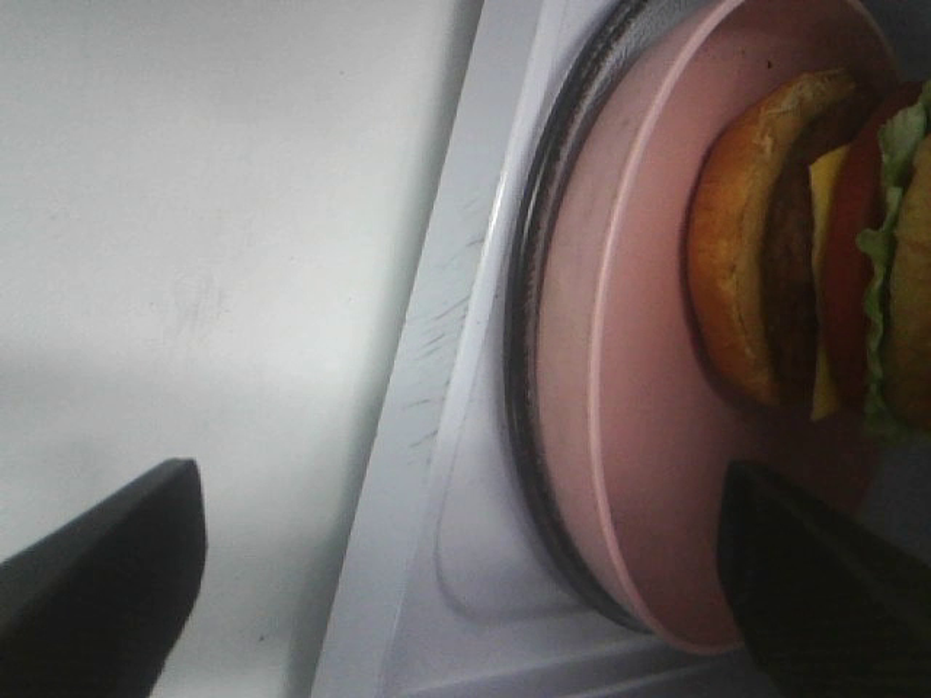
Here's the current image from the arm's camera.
Is the pink plate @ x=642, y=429 on the gripper's right or left side?
right
Need to align with the burger: what's my horizontal and vertical correction? [mm] Just the number. Use signs: + is right and up.
(97, 21)
Along the tool's pointing axis, how far past the tip is the pink plate? [mm] Just the number.
103
Along the approach direction, how far is the burger past the fingertips? [mm] Just the number.
95
